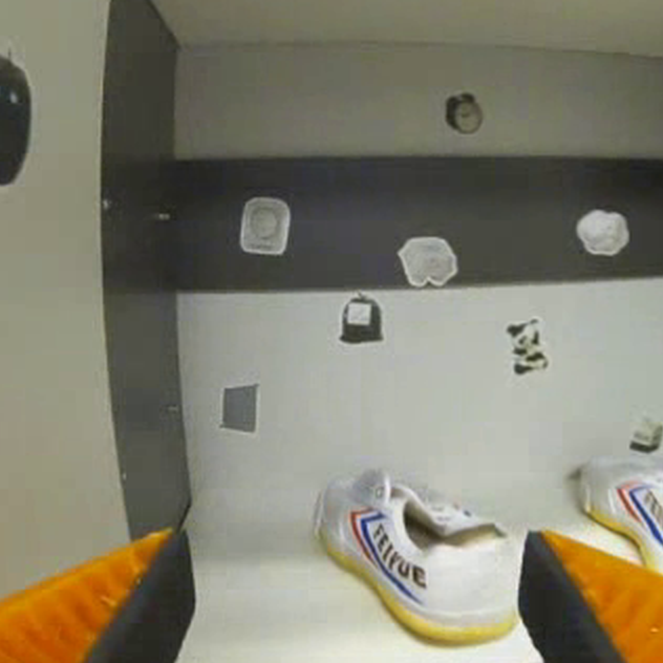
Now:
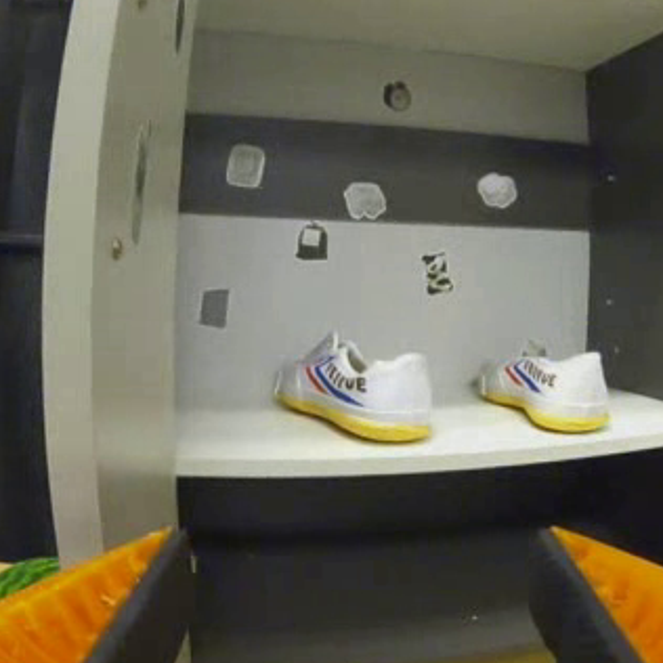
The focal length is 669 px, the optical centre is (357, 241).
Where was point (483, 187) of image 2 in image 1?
[584, 231]
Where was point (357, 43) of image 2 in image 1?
[403, 42]
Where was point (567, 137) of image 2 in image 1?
out of view
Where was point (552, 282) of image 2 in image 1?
out of view
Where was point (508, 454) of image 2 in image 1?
hidden
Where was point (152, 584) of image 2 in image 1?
on the gripper
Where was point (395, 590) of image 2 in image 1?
out of view
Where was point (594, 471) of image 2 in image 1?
out of view
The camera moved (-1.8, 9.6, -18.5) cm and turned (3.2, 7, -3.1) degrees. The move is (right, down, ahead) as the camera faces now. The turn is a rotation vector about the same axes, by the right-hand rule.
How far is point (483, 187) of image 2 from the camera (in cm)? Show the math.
In image 1: (584, 231)
Lens distortion: too large to triangulate
Depth by eye ≈ 73.4 cm
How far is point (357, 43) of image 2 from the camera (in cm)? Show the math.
In image 1: (403, 42)
Lens distortion: too large to triangulate
Depth by eye ≈ 70.3 cm
